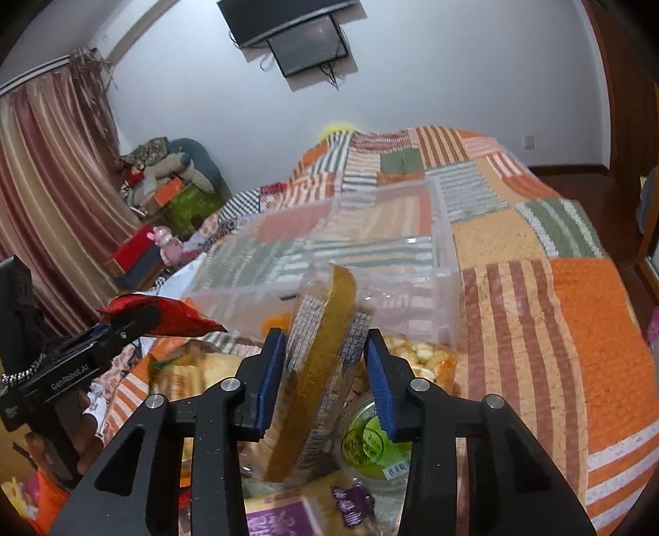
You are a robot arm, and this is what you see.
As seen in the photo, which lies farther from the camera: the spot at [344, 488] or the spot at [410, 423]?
the spot at [344, 488]

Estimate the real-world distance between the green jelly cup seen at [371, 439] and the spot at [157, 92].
220.1 centimetres

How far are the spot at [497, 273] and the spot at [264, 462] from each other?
22.7 centimetres

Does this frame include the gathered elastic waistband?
no

